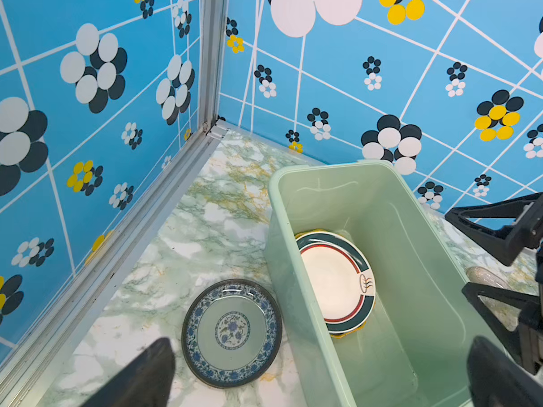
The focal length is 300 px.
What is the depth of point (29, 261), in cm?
39.1
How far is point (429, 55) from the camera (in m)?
0.60
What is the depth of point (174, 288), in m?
0.50
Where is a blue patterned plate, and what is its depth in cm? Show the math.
Pixel: (233, 327)
Edge pixels: (182, 333), (281, 333)
Span in the image = 281 − 182 = 99 px
True span ≈ 15.2 cm
Depth = focal length × true span ÷ span in the image = 300 × 15.2 ÷ 99 = 46.1 cm
